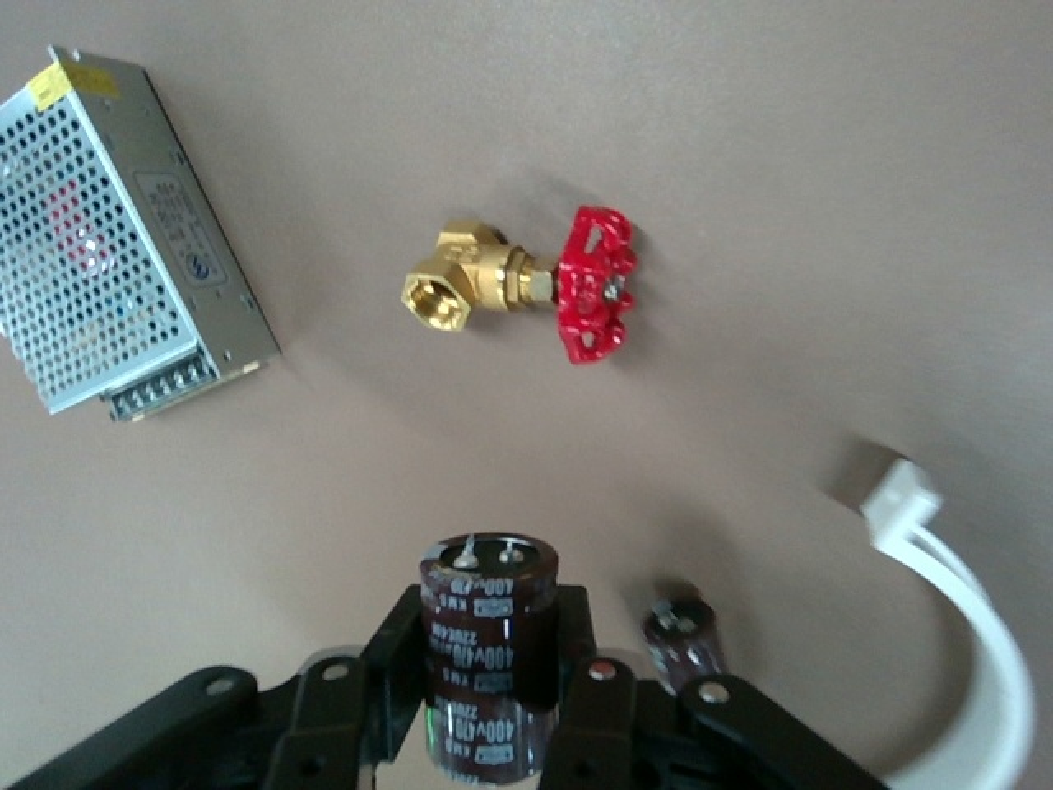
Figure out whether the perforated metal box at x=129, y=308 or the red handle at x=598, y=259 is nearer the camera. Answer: red handle
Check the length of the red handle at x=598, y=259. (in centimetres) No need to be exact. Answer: 5
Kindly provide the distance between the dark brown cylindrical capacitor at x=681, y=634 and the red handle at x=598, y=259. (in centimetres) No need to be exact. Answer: 15
